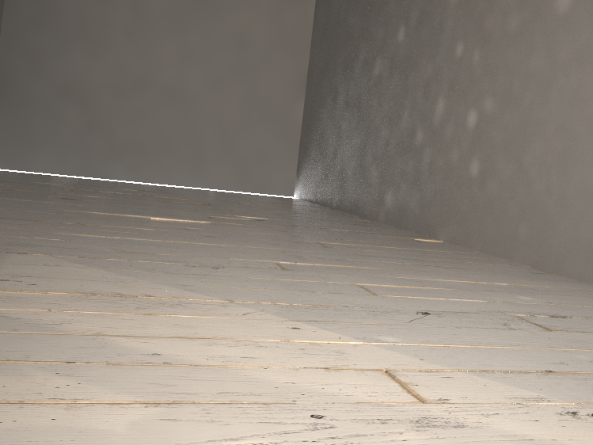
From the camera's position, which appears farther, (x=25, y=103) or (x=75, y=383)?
(x=25, y=103)

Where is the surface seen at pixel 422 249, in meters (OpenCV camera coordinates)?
(0.56, 0.12, 3.13)

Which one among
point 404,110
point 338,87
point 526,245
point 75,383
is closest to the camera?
point 75,383

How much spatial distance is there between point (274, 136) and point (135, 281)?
15.8 ft

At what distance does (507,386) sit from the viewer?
1156 mm

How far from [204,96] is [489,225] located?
363 centimetres

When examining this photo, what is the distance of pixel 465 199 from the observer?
3453mm

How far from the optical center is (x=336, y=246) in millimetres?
2879

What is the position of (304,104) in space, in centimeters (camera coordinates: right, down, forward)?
(7, -109, 642)

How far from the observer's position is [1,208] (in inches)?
116

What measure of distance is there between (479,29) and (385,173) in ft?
4.20

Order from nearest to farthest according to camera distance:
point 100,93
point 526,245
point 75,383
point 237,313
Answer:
point 75,383
point 237,313
point 526,245
point 100,93

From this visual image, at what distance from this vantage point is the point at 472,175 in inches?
134

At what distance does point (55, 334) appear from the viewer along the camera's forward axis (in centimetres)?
119

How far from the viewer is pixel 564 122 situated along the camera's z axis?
273cm

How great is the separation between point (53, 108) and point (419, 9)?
3320mm

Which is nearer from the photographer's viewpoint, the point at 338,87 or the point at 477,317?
the point at 477,317

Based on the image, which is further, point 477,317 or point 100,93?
point 100,93

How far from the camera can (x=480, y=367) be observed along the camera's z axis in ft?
4.13

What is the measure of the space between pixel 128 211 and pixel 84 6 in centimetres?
320

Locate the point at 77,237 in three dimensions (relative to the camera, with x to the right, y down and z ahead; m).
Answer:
(-0.71, 0.04, 2.34)

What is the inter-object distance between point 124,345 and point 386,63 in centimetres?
373

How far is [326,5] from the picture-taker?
6001mm
